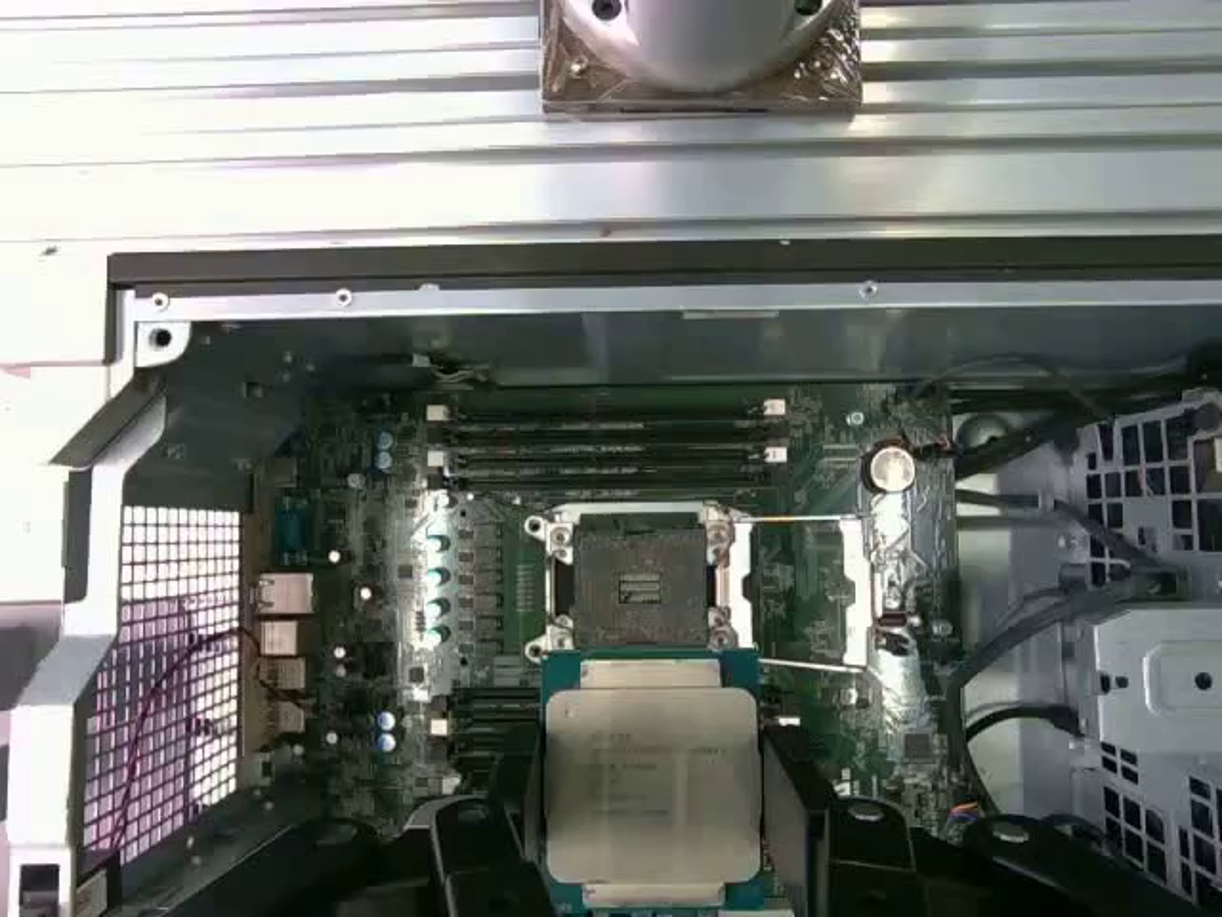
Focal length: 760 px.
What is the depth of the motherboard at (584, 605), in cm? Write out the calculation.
True size ≈ 29.9 cm
Endpoints: (262, 607), (953, 604)
Size in pixels = sqrt((953 - 262)^2 + (607 - 604)^2) = 691 px
Distance = focal length * true size / size in pixels = 760 * 29.9 / 691 = 32.9 cm
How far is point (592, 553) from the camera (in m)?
0.34
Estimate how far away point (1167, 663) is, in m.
0.25
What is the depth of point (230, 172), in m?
0.38
